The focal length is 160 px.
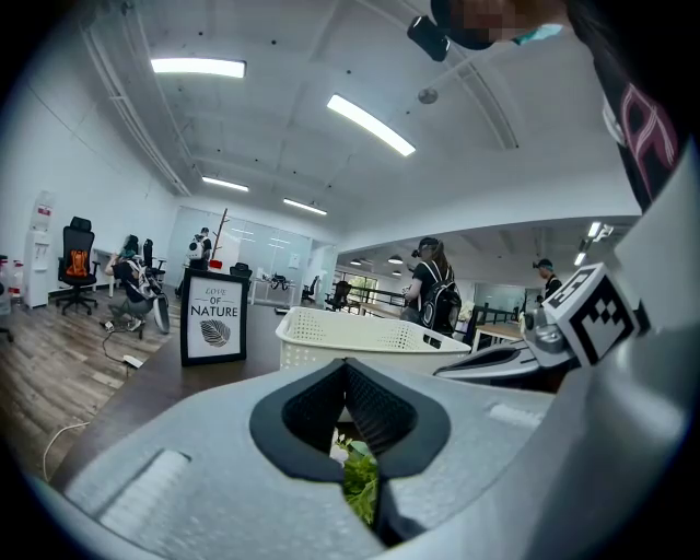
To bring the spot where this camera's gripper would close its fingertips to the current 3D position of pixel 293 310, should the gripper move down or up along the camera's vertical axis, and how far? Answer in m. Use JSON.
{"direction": "down", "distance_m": 0.027}

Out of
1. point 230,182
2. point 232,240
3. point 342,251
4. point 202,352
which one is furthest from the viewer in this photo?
point 342,251

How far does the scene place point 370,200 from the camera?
186.34 inches

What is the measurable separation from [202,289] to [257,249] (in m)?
5.001

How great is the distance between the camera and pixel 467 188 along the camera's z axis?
2.272 metres

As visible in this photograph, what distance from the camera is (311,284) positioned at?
578.7 cm

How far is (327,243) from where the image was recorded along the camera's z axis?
5782 mm

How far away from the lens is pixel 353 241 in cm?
517.1

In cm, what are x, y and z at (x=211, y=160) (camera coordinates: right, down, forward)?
(-350.9, -306.8, 303.3)

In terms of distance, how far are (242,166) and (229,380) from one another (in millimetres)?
5115

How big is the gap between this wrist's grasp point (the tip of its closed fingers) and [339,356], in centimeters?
12.1

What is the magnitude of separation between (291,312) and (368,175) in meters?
4.265

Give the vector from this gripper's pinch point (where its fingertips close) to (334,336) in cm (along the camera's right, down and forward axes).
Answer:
(-4.3, 11.2, 33.9)

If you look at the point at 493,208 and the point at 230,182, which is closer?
the point at 493,208

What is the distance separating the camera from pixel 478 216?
210.0 centimetres

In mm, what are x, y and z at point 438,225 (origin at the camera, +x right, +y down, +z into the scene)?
(1672, -951, 2727)

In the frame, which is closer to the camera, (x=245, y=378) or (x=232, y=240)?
(x=245, y=378)

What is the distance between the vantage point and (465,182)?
230.0cm

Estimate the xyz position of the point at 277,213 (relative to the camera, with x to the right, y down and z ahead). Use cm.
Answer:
(-220.1, -203.9, 485.1)

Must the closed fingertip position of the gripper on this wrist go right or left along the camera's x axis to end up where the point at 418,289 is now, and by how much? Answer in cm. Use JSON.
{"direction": "right", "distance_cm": 61.7}

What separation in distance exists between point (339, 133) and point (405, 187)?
189.9cm

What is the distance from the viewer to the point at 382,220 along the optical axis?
162.88 inches

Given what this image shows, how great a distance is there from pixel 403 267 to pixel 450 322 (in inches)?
179.70

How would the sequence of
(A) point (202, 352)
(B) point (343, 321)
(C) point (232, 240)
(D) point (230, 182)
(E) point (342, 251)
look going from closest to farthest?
(A) point (202, 352) → (B) point (343, 321) → (D) point (230, 182) → (C) point (232, 240) → (E) point (342, 251)

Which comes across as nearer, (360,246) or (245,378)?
(245,378)

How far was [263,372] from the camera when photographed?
0.325 metres

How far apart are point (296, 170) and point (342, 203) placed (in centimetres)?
181.2
